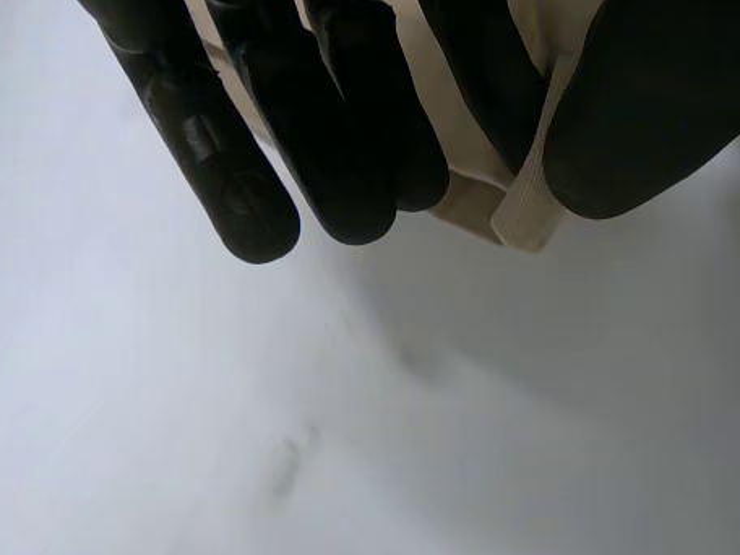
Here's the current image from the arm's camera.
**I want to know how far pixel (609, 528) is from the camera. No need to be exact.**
approx. 8 in

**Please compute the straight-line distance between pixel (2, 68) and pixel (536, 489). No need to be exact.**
approx. 17 in

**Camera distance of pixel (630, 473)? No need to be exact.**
approx. 8 in

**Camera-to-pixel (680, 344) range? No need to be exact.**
approx. 8 in

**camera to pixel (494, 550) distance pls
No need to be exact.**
approx. 9 in

